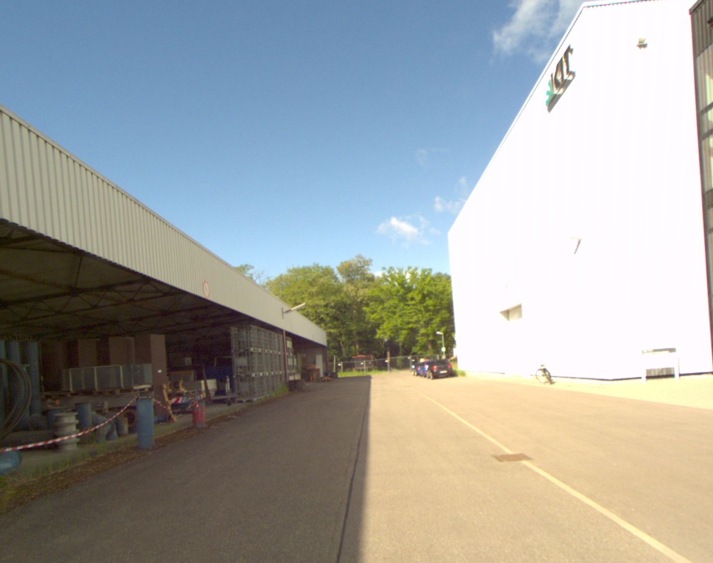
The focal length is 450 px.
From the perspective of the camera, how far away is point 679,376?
53.2 ft

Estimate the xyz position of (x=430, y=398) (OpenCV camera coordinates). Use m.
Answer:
(3.21, 5.03, 18.91)

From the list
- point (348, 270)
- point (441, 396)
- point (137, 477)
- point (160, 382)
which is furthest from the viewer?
point (348, 270)

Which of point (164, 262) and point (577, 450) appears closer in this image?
point (577, 450)

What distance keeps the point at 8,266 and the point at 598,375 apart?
20.8 metres

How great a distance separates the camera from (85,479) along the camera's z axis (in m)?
6.87

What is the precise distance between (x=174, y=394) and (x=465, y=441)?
34.8 feet

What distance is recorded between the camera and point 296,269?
69.0 m

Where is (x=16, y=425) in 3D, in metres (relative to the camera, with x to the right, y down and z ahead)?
(-7.04, 2.95, 9.00)

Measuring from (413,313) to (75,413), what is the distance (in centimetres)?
5385

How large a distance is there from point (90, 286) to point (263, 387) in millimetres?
8713

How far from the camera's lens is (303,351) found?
54.3 meters

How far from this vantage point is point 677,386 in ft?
49.7

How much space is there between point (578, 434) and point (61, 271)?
1574 cm

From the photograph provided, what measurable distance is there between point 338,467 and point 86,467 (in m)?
4.72

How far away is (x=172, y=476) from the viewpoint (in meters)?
6.80

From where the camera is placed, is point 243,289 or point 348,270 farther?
point 348,270

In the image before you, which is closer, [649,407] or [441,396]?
[649,407]

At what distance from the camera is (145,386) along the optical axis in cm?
1241

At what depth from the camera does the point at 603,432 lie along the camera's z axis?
8534 mm

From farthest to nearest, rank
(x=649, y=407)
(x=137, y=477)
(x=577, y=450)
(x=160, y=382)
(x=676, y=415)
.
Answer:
(x=160, y=382) > (x=649, y=407) > (x=676, y=415) > (x=577, y=450) > (x=137, y=477)

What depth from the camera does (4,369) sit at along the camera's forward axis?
9829mm

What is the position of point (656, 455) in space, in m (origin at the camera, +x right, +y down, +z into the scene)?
(4.59, 2.62, 6.53)
